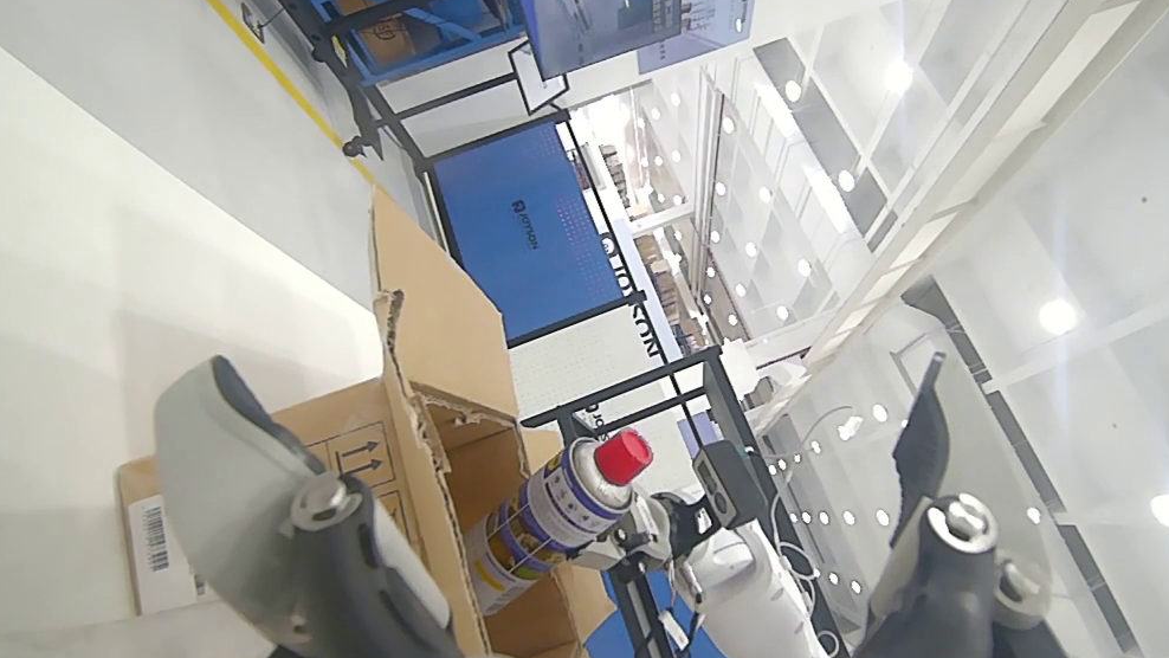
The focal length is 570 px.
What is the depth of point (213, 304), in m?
0.43
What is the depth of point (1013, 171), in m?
4.93
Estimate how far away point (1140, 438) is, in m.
4.49
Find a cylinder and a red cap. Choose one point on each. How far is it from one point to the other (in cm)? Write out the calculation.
Cylinder: pixel (576, 497), depth ≈ 38.0 cm
Red cap: pixel (624, 455), depth ≈ 38.8 cm
Difference across the image ≈ 4.2 cm
Depth difference = 38.8 - 38.0 = 0.8 cm
Straight-line distance = √(difference across the image² + depth difference²) = √(4.2² + 0.8²) = 4.3 cm
